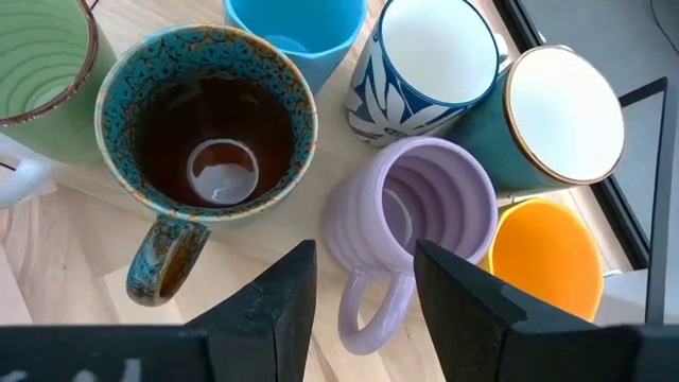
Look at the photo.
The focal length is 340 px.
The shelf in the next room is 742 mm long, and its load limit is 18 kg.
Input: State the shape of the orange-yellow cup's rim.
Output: The rim of the orange-yellow cup is round.
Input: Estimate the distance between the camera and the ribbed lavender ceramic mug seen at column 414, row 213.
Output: Roughly 0.289 metres
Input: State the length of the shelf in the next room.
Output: The shelf in the next room is 742 mm long.
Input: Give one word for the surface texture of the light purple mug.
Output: Ribbed
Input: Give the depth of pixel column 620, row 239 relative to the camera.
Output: Roughly 0.436 metres
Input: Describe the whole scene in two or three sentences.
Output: Several mugs and cups in different colours are crowded together on a pale wooden surface, seen from above. One patterned mug holds a dark liquid, and two dark gripper fingers reach in from the bottom of the view. A grey area and some black frame-like edges are visible on the right.
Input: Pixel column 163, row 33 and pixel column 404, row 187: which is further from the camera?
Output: Pixel column 404, row 187
